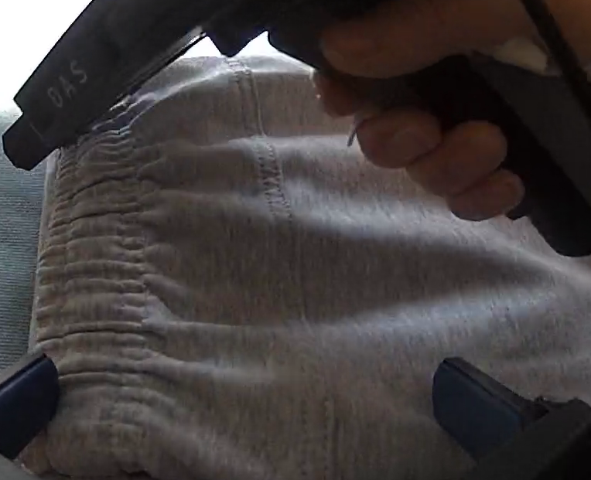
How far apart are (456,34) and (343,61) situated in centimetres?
2.6

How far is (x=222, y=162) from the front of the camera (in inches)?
7.78

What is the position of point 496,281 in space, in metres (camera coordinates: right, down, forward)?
(0.070, 0.015, 0.192)

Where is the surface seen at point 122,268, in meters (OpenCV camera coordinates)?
(-0.050, 0.008, 0.163)

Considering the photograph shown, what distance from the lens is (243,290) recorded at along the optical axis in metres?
0.169

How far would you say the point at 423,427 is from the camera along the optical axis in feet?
0.487

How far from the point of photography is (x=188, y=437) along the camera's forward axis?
0.132 metres

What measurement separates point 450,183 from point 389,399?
0.060m

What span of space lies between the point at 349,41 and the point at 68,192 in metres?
0.109

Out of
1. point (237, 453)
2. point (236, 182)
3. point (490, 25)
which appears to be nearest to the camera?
point (490, 25)

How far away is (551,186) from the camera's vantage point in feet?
0.466

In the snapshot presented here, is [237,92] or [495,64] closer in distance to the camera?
[495,64]

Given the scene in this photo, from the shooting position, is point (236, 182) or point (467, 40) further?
point (236, 182)

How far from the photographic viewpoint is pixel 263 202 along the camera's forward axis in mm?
191

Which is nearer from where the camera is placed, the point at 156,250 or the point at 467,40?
the point at 467,40

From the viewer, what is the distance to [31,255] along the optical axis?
202 mm

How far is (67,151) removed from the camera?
0.631ft

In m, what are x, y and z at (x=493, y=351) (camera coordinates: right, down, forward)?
(0.062, 0.035, 0.172)

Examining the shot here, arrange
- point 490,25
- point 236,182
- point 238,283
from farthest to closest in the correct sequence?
point 236,182 → point 238,283 → point 490,25

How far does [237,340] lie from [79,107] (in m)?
0.076

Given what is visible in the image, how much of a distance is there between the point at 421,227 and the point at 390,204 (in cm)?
1.4

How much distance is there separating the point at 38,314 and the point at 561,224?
146 millimetres

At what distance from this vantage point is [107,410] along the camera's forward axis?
0.434ft
